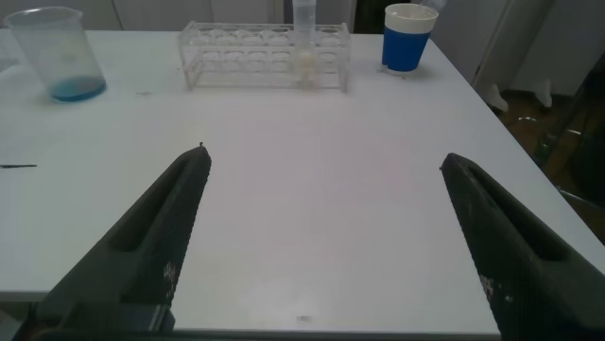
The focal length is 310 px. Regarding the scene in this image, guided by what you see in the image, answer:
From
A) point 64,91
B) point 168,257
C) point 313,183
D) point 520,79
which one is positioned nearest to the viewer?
point 168,257

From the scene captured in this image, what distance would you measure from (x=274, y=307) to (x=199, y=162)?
0.148 meters

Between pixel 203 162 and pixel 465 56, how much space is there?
1.711 meters

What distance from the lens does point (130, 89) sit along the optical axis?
455 mm

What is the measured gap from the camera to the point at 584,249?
0.260m

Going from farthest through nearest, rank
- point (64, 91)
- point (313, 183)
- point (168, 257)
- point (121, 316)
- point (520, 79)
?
point (520, 79) → point (64, 91) → point (313, 183) → point (168, 257) → point (121, 316)

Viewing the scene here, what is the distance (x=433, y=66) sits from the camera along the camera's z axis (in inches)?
20.45

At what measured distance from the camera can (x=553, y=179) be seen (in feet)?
4.170

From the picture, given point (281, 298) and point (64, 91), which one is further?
point (64, 91)

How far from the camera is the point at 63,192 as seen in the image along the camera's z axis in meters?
0.302

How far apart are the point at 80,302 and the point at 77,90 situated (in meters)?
0.464

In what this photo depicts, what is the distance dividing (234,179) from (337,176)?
107mm

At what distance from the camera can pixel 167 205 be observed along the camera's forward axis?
0.091m

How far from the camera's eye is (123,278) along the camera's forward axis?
69mm

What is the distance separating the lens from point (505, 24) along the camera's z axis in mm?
1350

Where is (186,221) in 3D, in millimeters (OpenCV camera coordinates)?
(-38, 16, 102)

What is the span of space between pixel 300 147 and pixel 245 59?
0.186 meters

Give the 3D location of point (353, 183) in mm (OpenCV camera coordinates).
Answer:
(54, 10, 315)

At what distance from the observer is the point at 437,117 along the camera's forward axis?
407mm

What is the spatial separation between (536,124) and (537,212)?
1.676m

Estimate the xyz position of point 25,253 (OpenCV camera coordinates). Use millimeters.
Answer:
(-227, 66, 251)

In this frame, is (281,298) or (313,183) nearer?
(281,298)

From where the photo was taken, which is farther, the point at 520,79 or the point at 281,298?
the point at 520,79
